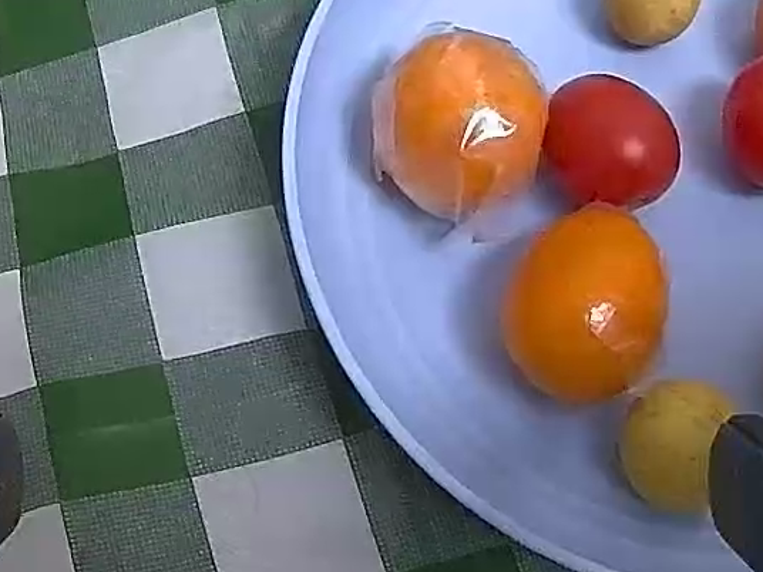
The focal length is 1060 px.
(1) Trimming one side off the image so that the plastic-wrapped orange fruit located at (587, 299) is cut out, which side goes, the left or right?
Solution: Right
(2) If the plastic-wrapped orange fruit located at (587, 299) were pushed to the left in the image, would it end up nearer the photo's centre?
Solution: Yes
